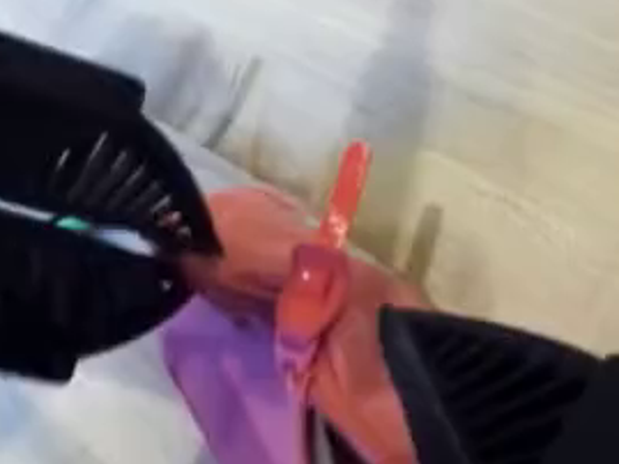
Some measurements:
What distance is point (116, 285) from the camera at? [cm] Answer in JSON. Answer: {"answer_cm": 23.5}
checking depth order, the fabric at (242, 396) or point (210, 67) nearer the camera? Answer in JSON. Answer: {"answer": "fabric at (242, 396)"}
Compute the norm of the vector from the fabric at (242, 396) to point (484, 389). [cm] Answer in JSON. Answer: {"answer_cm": 14.3}
What's the length of the vector from point (102, 410) to point (245, 122)? [cm] Answer in JSON. Answer: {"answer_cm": 13.8}
